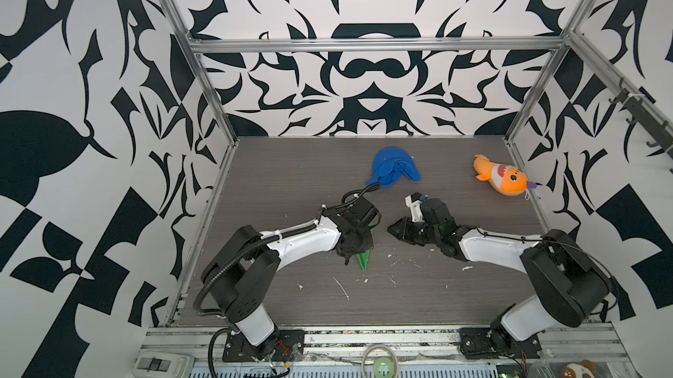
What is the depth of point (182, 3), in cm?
87.4
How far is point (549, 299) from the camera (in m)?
0.471
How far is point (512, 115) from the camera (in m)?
1.201
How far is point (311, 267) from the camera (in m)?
0.882
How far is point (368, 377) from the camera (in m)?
0.714
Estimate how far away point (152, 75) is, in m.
0.807
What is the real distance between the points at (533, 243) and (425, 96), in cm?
75.3
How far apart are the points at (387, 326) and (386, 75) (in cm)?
81.8
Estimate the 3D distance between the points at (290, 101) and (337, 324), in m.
0.801
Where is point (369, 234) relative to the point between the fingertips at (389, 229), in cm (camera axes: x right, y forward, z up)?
-6.6, -9.7, 0.8
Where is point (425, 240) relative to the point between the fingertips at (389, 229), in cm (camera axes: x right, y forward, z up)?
8.4, -12.6, -0.2
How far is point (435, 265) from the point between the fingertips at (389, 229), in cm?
17.4
